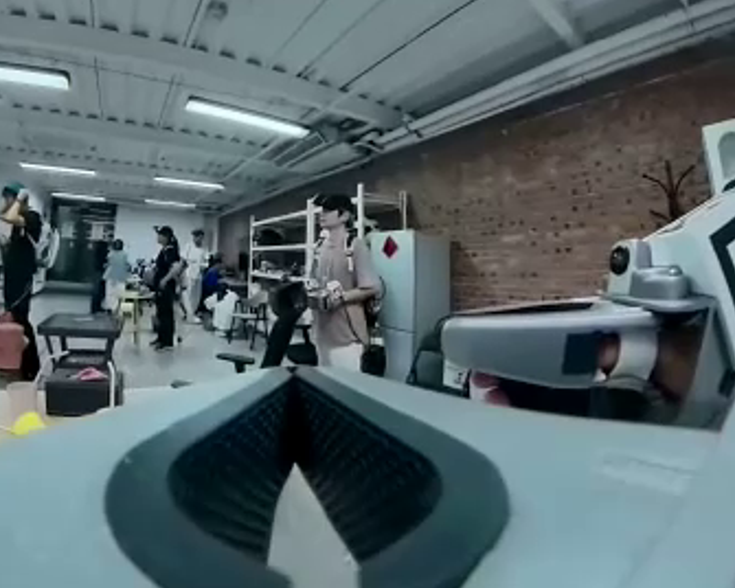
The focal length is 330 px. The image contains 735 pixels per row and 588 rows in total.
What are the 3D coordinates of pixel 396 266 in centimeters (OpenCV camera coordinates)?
(25.3, -23.6, 297.9)

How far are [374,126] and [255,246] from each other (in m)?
2.775

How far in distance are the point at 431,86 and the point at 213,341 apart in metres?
4.249

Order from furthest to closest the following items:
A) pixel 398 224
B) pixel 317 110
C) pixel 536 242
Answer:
pixel 398 224 → pixel 317 110 → pixel 536 242

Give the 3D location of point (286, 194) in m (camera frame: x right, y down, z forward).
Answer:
(-1.326, -1.654, 5.261)

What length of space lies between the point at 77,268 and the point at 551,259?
672.6 centimetres

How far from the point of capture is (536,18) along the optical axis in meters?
1.822

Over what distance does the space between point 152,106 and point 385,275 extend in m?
3.177

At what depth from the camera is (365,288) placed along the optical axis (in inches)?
83.28

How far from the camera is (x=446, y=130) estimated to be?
295.1cm

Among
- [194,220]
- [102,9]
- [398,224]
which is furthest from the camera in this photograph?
[194,220]

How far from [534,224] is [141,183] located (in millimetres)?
5494

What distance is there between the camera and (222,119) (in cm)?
335.3

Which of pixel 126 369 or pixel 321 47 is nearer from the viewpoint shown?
pixel 321 47

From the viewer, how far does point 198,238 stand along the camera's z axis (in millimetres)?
4521

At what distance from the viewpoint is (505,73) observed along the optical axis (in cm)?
257.8

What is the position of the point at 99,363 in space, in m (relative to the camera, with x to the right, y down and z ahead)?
(-2.008, 0.654, 2.102)

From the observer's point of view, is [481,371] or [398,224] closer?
[481,371]

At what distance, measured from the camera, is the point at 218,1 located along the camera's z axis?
4.784ft

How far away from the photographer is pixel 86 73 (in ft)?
6.328

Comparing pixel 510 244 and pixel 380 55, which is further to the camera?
pixel 510 244

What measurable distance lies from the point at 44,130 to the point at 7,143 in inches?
55.31

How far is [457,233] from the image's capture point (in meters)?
3.225
